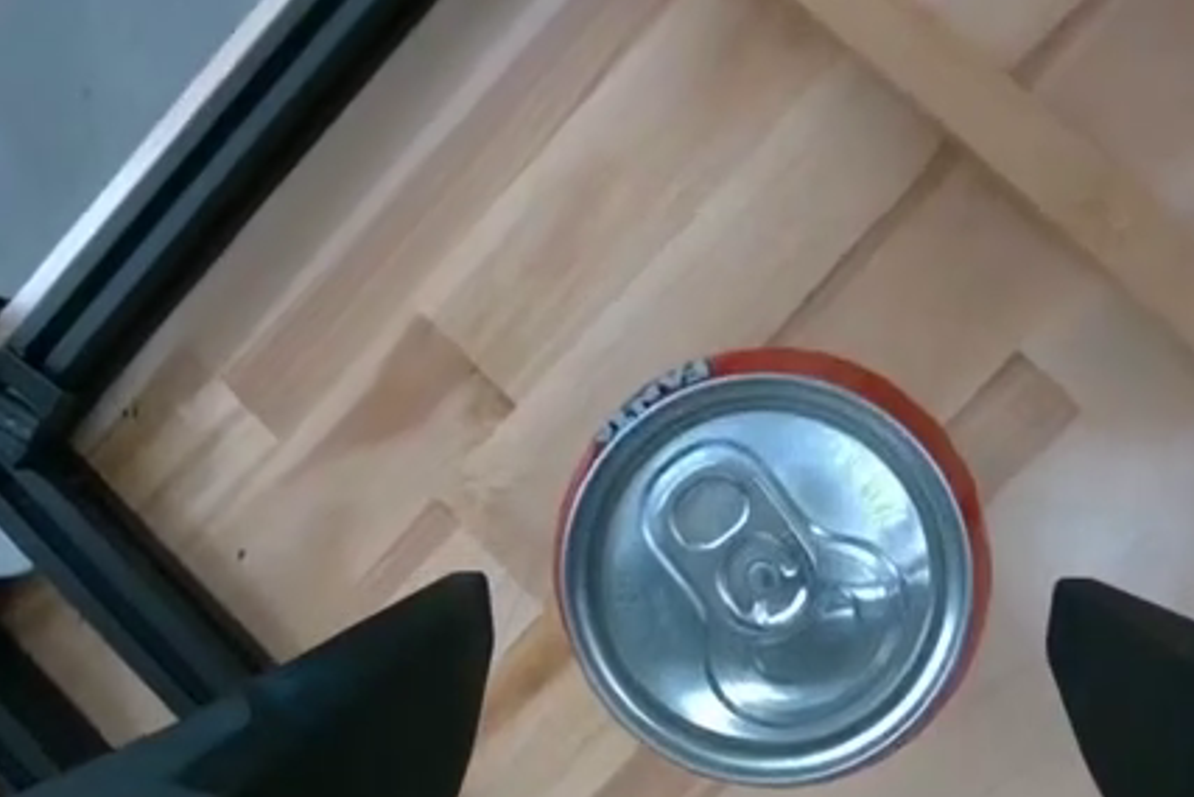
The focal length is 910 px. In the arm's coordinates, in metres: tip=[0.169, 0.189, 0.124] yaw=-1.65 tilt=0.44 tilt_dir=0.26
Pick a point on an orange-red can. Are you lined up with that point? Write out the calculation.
Orange-red can: at (764, 574)
Spot straight below the gripper: (778, 607)
Gap right in the image ≈ -0.002 m
Gap up in the image ≈ 0.004 m
Image right, in the arm's axes = (cos(yaw), sin(yaw)) = (cos(-1.65), sin(-1.65)) = (-0.079, -0.997)
Image up, in the arm's axes = (-sin(yaw), cos(yaw)) = (0.997, -0.079)
Move = gap right * image right + gap up * image up = -0.002 * (-0.079, -0.997) + 0.004 * (0.997, -0.079) = (0.004, 0.002) m
Target = tip + move = (0.169, 0.189) + (0.004, 0.002) = (0.173, 0.191) m
Length of the move = sqrt(0.004^2 + 0.002^2) = 0.004 m
Lined up (within 0.02 m)? 0.004 < 0.02, so yes
